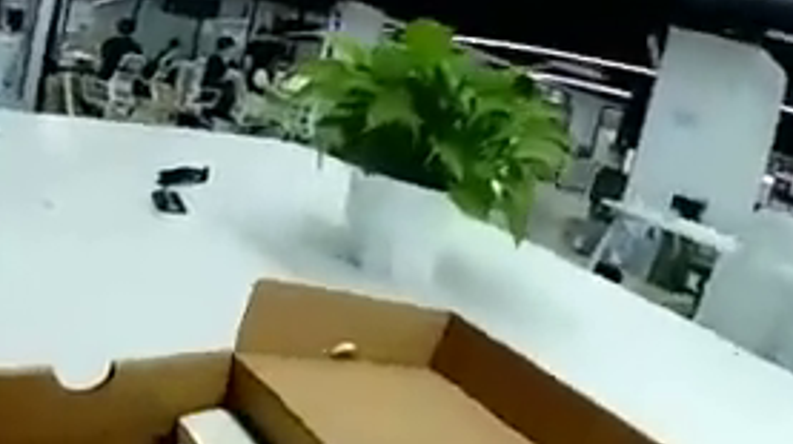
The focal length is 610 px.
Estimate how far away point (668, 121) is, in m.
5.020
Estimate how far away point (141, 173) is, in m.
1.060
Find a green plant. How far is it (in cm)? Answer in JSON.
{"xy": [413, 110], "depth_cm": 69.2}
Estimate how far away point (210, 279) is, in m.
0.636
